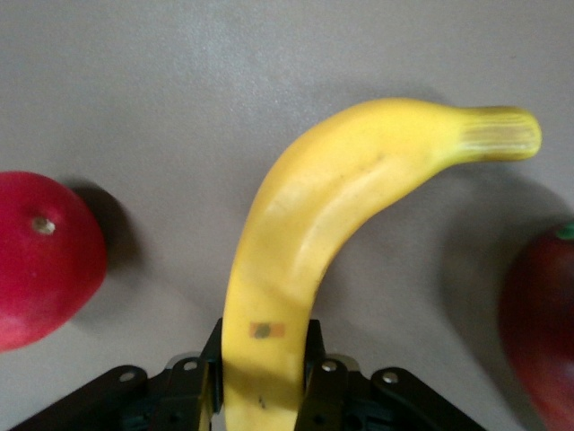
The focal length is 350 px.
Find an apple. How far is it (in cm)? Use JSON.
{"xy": [52, 247], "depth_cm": 13.7}
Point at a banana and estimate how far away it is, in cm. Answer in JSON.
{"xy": [371, 153], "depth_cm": 11.0}
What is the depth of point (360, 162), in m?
0.11
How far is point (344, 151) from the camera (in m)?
0.11
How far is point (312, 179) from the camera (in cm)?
11.2
